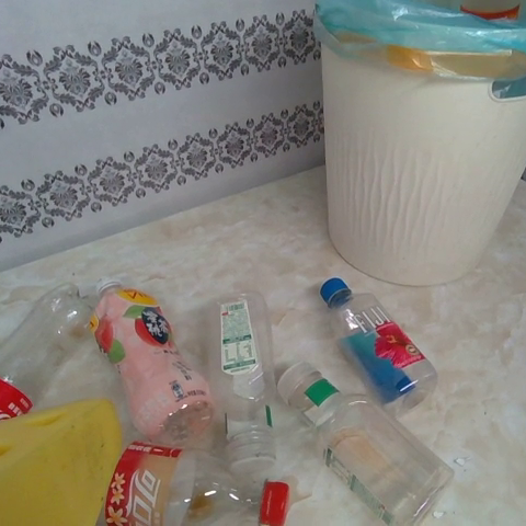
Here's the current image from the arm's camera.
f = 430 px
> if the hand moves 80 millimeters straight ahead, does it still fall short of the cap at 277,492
yes
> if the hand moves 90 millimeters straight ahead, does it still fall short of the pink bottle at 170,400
yes
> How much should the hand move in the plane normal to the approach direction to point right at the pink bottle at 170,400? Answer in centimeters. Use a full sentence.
The alignment correction needed for the pink bottle at 170,400 in the gripper's own frame is 12.7 centimeters to the left and 17.8 centimeters down.
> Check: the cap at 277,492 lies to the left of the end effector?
yes
